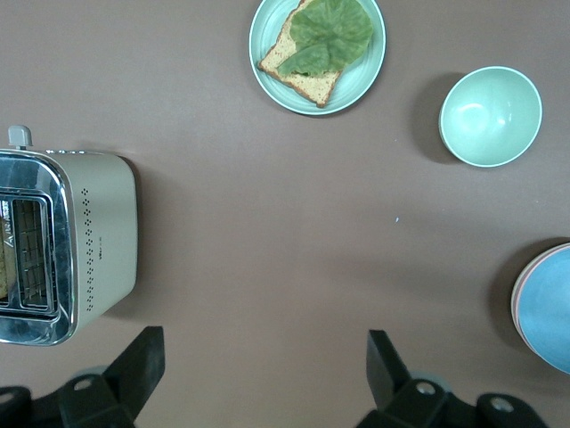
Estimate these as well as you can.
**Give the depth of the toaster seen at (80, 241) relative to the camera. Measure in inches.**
The depth is 17.0 in.

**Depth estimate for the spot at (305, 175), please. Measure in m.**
Roughly 0.556 m.

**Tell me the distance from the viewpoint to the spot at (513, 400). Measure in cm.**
Close to 9.7 cm.

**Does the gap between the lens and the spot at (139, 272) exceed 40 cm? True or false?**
true

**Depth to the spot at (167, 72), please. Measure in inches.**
Roughly 21.4 in.

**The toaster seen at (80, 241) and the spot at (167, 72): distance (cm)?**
Estimated: 29.1 cm.

